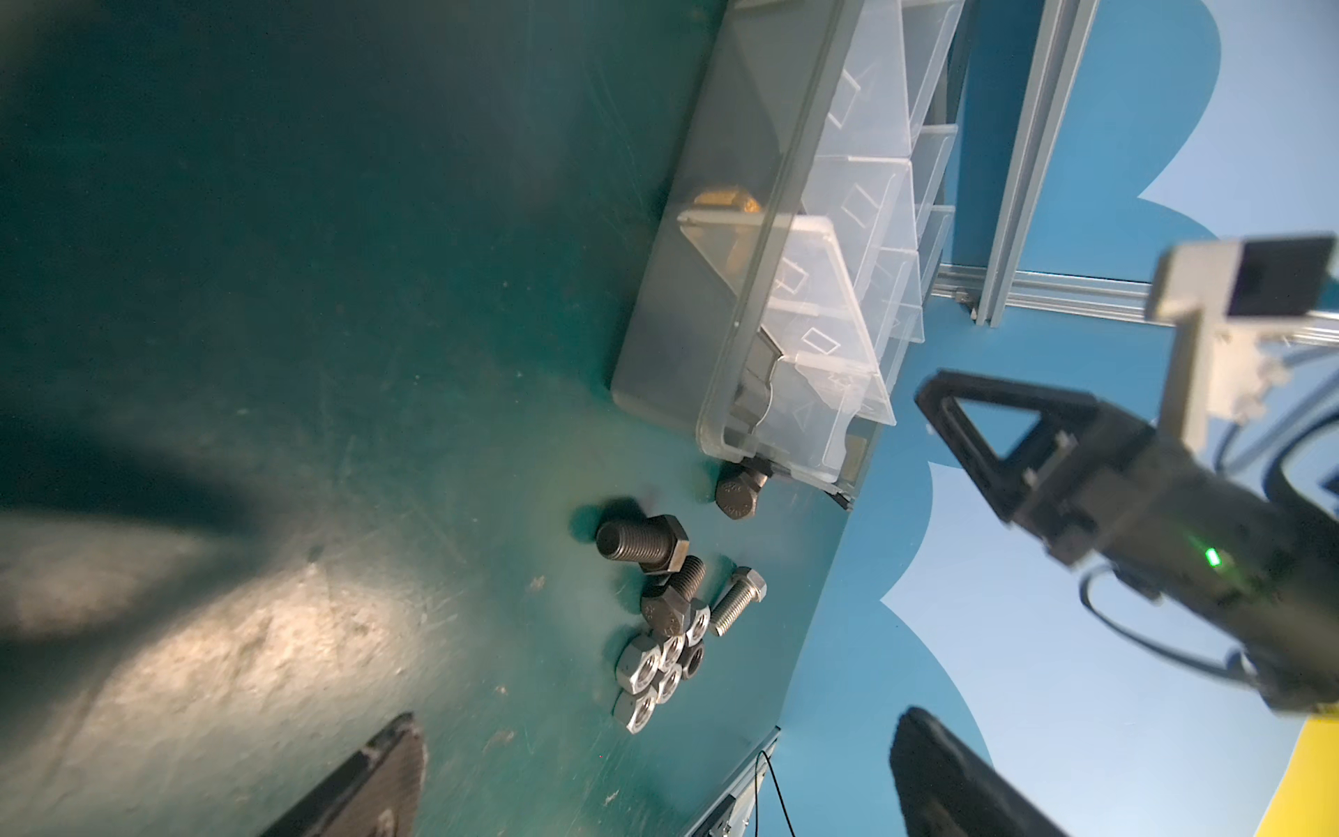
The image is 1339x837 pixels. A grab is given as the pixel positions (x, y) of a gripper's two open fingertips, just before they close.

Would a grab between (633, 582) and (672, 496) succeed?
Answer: Yes

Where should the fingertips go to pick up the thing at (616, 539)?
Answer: [[619, 596], [648, 492]]

